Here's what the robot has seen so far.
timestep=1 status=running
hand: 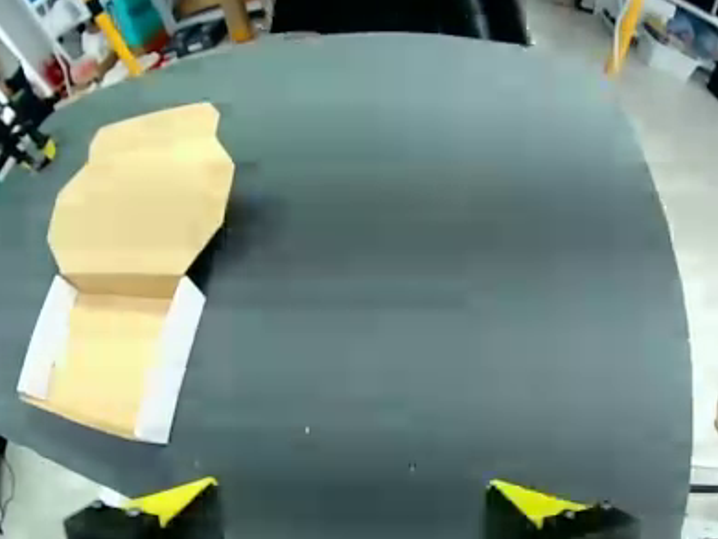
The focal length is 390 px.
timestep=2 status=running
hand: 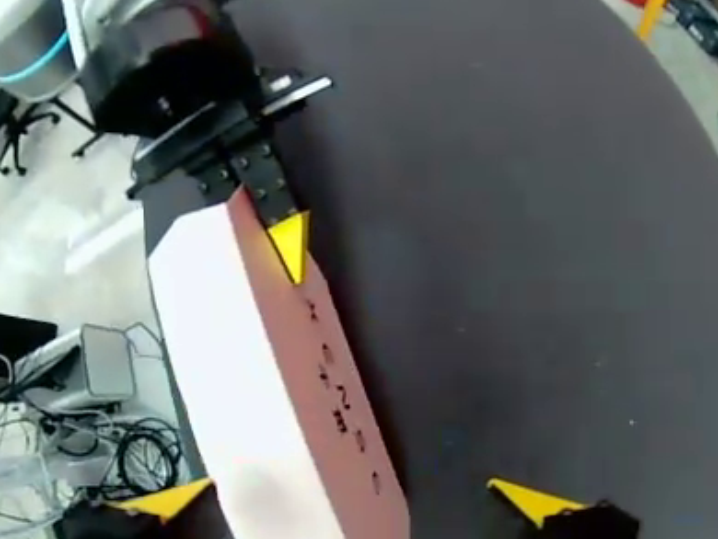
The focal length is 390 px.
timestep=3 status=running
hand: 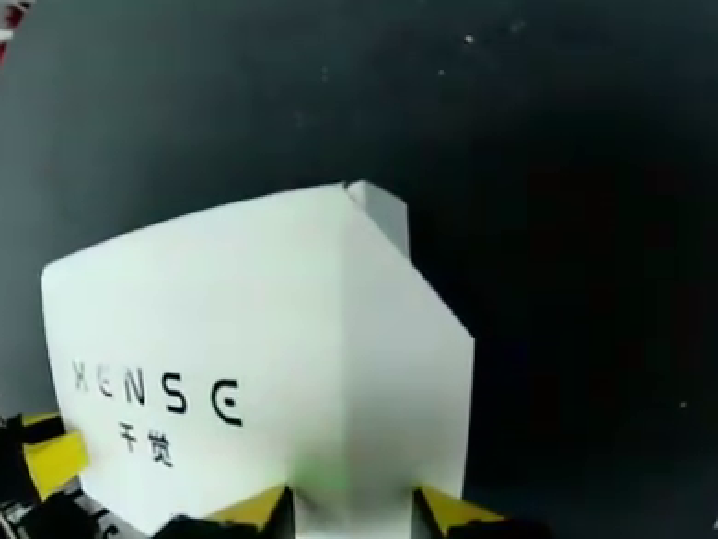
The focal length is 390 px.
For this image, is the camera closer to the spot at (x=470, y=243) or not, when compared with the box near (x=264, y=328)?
no

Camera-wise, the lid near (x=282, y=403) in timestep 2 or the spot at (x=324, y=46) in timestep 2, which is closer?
The lid near (x=282, y=403) in timestep 2 and the spot at (x=324, y=46) in timestep 2 differ in depth, and the closer of them is the lid near (x=282, y=403) in timestep 2.

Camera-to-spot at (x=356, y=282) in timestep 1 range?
The spot at (x=356, y=282) in timestep 1 lies at roughly 336 mm from the camera.

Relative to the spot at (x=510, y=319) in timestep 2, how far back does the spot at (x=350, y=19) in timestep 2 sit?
How much farther the spot at (x=350, y=19) in timestep 2 is than the spot at (x=510, y=319) in timestep 2 from the camera: 132 mm.

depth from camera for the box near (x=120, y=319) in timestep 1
The box near (x=120, y=319) in timestep 1 sits 350 mm from the camera.

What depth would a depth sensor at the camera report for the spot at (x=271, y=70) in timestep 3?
As far as I can tell, the spot at (x=271, y=70) in timestep 3 is 152 mm from the camera.

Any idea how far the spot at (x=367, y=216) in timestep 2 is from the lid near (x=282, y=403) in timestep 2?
The Euclidean distance from the spot at (x=367, y=216) in timestep 2 to the lid near (x=282, y=403) in timestep 2 measures 235 mm.

